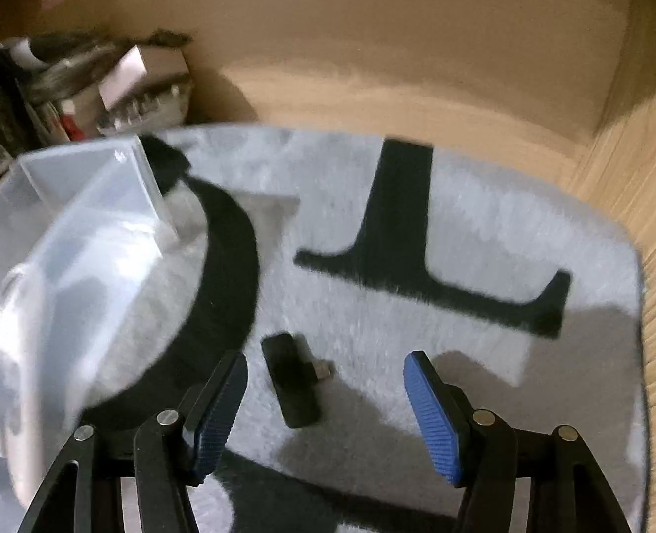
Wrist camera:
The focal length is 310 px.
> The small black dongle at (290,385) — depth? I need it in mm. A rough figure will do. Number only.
128
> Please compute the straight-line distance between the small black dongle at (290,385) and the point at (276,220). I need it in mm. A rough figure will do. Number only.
103
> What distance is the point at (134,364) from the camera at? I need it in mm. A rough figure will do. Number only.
130
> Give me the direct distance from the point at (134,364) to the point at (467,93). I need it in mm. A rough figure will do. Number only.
329
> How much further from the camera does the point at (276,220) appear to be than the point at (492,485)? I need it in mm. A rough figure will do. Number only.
142
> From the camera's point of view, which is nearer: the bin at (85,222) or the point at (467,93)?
bin at (85,222)
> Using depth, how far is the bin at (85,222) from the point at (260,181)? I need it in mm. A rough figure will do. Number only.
148
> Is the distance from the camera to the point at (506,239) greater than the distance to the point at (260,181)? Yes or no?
No
